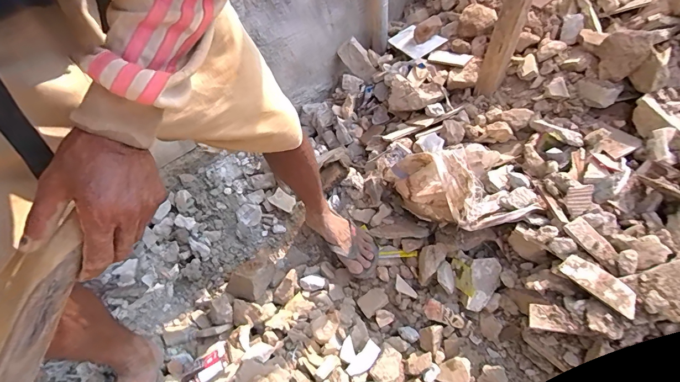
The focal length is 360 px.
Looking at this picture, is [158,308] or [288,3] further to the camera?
[288,3]

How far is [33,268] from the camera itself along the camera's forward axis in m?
0.39

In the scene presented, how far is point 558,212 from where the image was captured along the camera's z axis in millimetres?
786

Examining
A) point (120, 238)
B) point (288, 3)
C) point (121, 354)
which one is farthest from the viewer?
point (288, 3)

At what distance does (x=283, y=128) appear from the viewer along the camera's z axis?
2.006 ft

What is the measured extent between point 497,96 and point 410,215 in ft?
1.46

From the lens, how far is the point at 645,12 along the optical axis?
3.375ft

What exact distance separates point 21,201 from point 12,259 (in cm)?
6.1

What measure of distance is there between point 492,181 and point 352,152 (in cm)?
44.7

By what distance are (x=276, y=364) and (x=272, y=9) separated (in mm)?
909

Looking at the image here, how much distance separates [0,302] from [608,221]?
1.01 meters

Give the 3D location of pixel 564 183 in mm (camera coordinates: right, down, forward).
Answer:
(509, -17, 809)

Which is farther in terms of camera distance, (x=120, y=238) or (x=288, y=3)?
(x=288, y=3)

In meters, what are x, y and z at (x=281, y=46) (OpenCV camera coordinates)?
(-0.179, -0.442, 1.085)

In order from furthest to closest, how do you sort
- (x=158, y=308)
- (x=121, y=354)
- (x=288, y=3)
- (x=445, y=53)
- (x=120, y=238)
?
(x=445, y=53) > (x=288, y=3) > (x=158, y=308) > (x=121, y=354) > (x=120, y=238)

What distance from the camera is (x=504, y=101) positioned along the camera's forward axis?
104.5 centimetres

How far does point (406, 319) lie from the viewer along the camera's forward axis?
0.90m

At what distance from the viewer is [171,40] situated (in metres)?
0.32

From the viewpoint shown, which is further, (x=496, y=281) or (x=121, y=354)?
(x=496, y=281)

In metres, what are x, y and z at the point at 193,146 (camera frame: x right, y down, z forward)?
(-0.431, -0.131, 1.047)

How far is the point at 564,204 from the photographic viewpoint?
79.4cm

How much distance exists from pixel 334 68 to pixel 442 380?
1.05 m

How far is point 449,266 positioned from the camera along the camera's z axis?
892 millimetres
